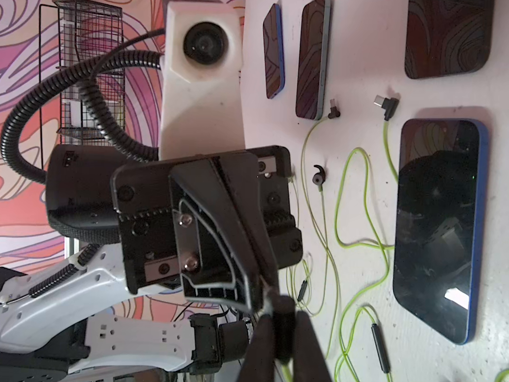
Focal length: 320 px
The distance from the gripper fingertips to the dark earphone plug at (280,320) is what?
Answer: 0.5 inches
